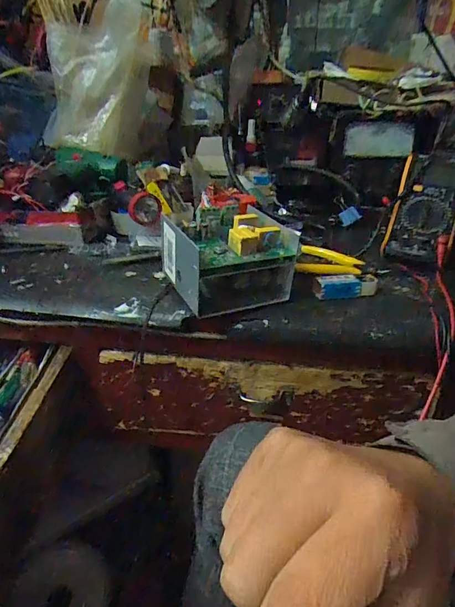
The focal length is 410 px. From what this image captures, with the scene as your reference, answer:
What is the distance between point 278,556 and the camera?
13.6 cm

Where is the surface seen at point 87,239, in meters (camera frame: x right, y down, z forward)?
(-0.205, -0.094, 0.599)

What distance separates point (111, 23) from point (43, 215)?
1.261 ft

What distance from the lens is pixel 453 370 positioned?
0.437m

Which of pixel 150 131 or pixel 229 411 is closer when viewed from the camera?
pixel 229 411

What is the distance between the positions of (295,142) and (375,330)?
0.634 meters

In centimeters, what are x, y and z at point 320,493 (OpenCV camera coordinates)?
(3.3, 6.7, 14.5)

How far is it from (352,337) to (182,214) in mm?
367

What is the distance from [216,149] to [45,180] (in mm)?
339

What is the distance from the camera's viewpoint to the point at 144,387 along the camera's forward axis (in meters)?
0.491

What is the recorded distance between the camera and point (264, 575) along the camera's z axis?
0.133 meters

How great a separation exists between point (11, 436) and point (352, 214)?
0.603 meters

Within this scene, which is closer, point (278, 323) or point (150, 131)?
point (278, 323)

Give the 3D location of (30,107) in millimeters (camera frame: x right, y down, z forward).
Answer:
(-372, -370, 772)

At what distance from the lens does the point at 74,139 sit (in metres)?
0.703

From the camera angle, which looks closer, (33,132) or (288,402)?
(288,402)

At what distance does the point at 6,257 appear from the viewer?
567 millimetres

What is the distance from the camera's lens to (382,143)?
0.799 m

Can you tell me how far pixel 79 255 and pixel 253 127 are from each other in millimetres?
523

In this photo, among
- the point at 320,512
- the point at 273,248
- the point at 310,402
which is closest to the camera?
the point at 320,512

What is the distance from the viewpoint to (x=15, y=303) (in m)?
0.460

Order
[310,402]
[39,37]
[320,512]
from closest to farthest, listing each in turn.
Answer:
1. [320,512]
2. [310,402]
3. [39,37]

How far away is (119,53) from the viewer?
0.707 m
